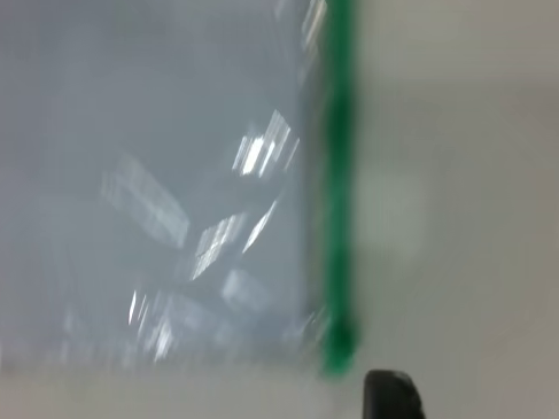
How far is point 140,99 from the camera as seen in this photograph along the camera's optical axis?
10.31 inches

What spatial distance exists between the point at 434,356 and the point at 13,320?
16.7 cm

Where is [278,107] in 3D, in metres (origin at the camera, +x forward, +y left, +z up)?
(0.261, 0.000, 0.038)

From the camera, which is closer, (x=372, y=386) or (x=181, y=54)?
(x=372, y=386)

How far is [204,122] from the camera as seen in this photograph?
0.262 metres

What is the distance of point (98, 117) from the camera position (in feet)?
0.864

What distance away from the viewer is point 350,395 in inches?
10.86

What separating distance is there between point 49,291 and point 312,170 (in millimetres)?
114

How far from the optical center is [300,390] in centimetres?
27.6

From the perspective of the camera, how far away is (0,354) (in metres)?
0.276

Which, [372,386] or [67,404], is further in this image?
[67,404]

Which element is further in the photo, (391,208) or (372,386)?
(391,208)

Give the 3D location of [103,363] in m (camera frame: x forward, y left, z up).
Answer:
(0.276, 0.070, -0.062)

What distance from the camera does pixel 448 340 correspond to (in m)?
0.273

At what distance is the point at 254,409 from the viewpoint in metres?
0.277

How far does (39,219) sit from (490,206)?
0.172m

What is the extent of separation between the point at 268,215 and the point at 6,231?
103mm

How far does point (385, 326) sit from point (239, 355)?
5.8cm

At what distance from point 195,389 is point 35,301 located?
0.073m

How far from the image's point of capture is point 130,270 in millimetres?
272

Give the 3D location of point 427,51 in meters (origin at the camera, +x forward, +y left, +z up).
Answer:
(0.256, -0.053, 0.057)
